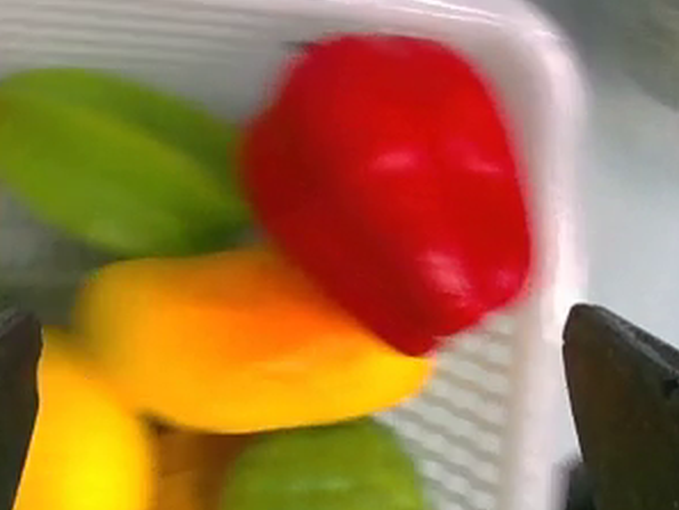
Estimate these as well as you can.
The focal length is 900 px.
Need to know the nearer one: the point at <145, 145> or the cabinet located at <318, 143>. cabinet not found
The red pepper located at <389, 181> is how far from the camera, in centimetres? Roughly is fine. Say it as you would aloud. twenty-four centimetres
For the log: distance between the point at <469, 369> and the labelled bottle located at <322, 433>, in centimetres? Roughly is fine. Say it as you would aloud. no labelled bottle visible
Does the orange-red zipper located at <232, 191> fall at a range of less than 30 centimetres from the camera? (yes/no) orange-red zipper not visible
